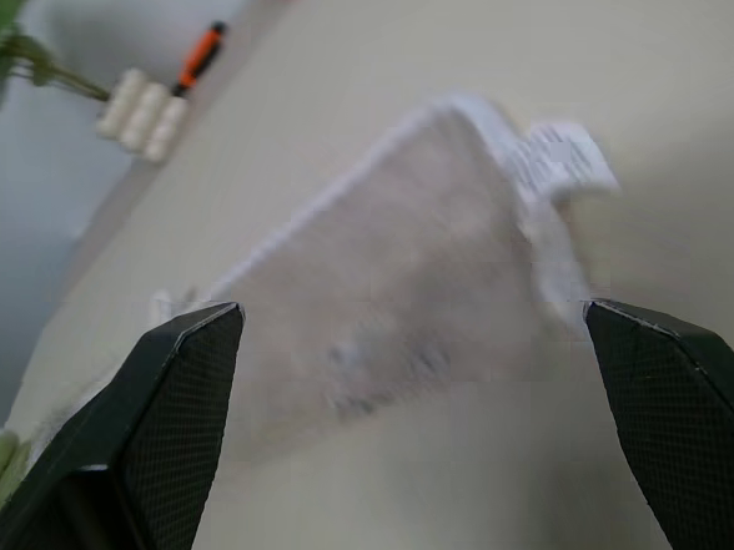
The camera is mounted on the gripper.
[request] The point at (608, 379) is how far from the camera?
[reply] 9.0 centimeters
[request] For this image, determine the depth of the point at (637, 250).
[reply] 11.9 centimeters
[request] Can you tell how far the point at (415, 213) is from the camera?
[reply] 18.5 centimeters
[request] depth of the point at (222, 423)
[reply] 8.6 centimeters
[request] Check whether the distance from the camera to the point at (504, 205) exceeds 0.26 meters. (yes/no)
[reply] no
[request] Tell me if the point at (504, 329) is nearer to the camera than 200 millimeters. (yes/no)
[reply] yes
